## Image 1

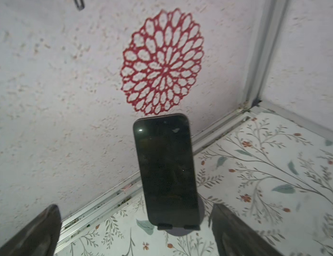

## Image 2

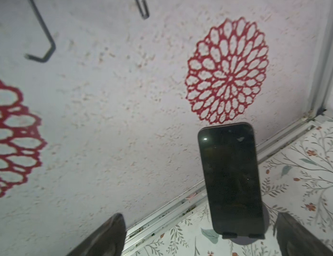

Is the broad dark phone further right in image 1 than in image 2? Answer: no
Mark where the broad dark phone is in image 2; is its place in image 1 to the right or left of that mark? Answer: left
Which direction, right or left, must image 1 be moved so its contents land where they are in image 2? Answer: right
